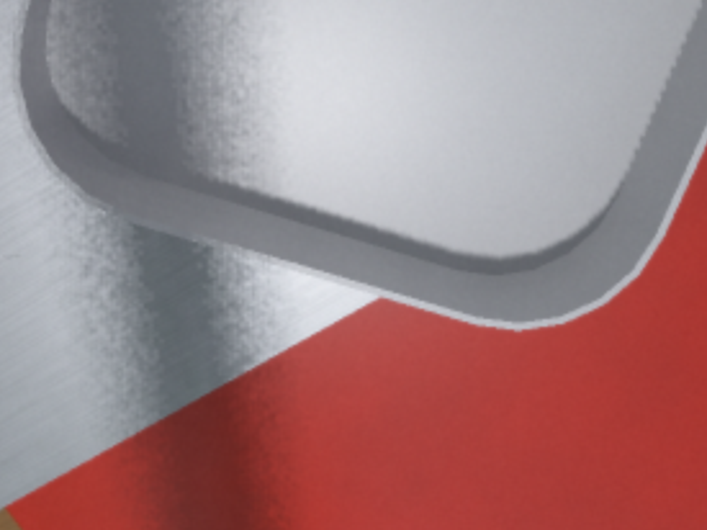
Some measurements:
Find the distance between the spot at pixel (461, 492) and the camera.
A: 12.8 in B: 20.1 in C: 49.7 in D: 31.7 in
B: 20.1 in
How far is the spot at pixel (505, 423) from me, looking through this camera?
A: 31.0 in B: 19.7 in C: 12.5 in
B: 19.7 in
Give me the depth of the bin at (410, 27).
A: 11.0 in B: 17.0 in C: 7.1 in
B: 17.0 in
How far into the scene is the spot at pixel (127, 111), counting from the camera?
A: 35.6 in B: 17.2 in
B: 17.2 in
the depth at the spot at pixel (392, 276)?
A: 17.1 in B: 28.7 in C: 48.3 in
A: 17.1 in
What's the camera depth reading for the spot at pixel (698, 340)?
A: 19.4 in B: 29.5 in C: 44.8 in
A: 19.4 in
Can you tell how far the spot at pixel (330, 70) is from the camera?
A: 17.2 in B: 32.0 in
A: 17.2 in
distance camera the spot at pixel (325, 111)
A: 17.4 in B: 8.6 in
A: 17.4 in
